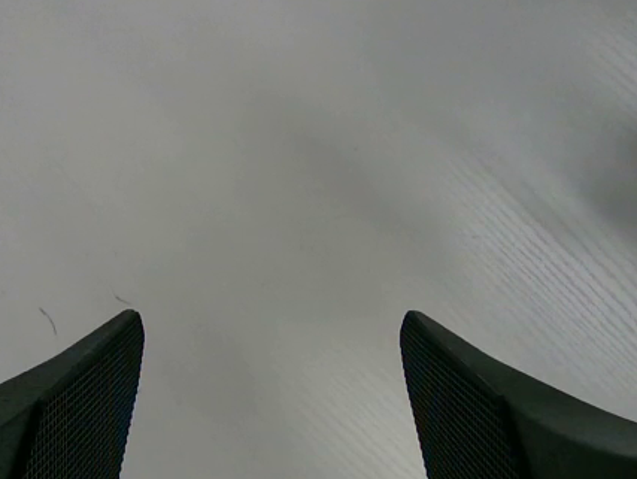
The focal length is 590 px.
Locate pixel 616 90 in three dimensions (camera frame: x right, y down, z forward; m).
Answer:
(0.142, -0.071, 0.288)

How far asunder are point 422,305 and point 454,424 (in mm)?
200

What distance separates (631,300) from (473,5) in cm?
16.4

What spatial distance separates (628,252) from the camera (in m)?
0.289

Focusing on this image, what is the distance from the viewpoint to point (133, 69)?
0.337 metres

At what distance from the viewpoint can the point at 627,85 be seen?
28.7cm

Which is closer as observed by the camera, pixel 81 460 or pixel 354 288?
pixel 81 460

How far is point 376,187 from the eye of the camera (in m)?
0.312

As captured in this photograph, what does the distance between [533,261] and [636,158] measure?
0.221ft

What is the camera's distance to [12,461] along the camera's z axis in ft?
0.244

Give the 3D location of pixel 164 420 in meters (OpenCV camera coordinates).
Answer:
(-0.091, 0.107, 0.339)

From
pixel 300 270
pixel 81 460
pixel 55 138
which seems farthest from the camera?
pixel 55 138

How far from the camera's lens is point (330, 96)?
0.315m

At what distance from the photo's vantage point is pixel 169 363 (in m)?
0.338

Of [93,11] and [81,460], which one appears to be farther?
[93,11]

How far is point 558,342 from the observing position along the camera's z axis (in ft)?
0.970

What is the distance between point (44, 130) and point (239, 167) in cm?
12.9

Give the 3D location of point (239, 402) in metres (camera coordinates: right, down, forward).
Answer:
(-0.045, 0.093, 0.330)

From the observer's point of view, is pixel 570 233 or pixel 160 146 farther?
pixel 160 146

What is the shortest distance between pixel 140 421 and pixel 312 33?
244mm

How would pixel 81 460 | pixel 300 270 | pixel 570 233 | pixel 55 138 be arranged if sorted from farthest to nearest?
pixel 55 138
pixel 300 270
pixel 570 233
pixel 81 460

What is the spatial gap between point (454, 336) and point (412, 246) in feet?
0.593

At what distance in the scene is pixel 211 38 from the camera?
1.074 feet
